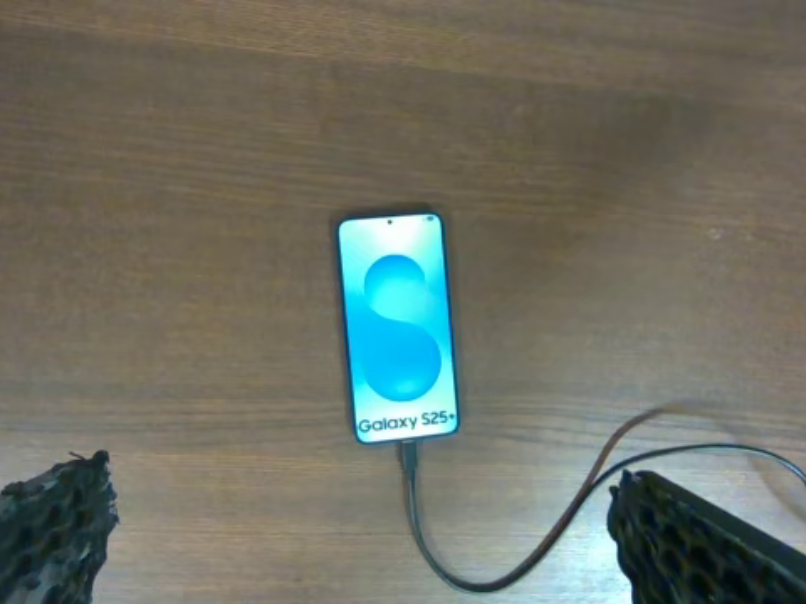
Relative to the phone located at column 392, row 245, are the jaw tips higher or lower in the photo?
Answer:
Lower.
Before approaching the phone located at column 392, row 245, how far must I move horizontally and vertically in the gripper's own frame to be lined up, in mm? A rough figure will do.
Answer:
14 millimetres right / 60 millimetres down.
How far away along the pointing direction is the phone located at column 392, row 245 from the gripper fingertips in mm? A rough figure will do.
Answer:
289 millimetres.
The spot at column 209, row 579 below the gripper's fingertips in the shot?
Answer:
Yes.
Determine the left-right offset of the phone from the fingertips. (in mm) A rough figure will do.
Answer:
14 millimetres right.
